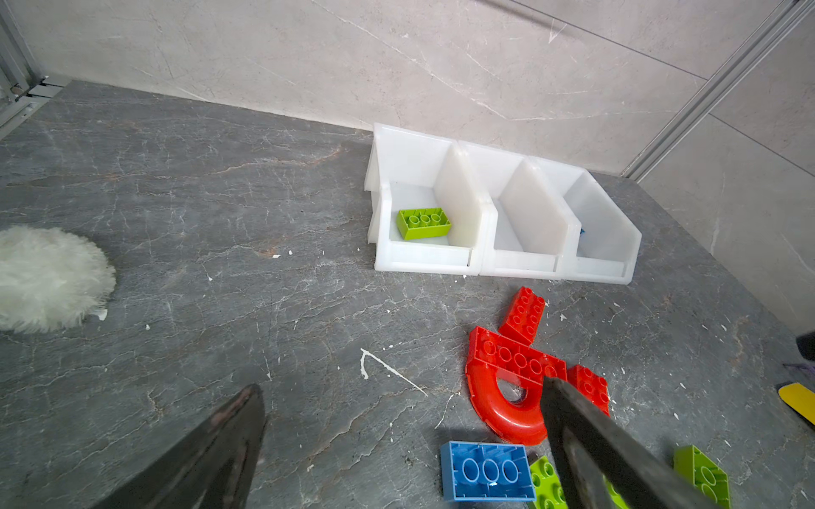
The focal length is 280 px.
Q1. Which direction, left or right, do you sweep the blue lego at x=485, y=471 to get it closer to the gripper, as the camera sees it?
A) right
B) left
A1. B)

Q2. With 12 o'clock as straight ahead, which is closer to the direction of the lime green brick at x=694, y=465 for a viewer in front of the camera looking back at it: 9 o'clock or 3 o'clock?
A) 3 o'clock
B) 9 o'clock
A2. B)

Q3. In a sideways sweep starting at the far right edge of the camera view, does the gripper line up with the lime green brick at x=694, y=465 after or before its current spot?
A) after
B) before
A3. B)

